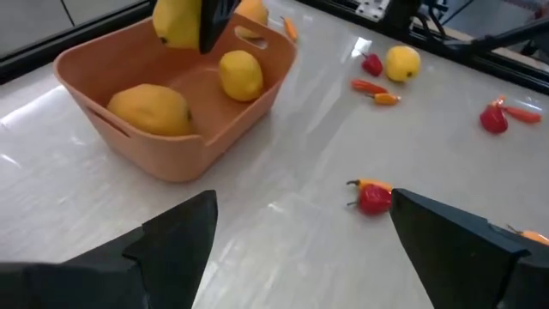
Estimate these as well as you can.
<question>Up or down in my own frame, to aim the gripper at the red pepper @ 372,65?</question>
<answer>Up</answer>
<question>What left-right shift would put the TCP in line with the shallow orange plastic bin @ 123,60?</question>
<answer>Left by 165mm</answer>
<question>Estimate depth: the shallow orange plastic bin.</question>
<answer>277mm</answer>
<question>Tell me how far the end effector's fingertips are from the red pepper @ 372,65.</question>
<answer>393mm</answer>
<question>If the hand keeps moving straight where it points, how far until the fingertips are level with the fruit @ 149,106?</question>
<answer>145mm</answer>
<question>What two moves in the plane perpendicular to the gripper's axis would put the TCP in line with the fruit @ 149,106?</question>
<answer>Left by 122mm, up by 15mm</answer>
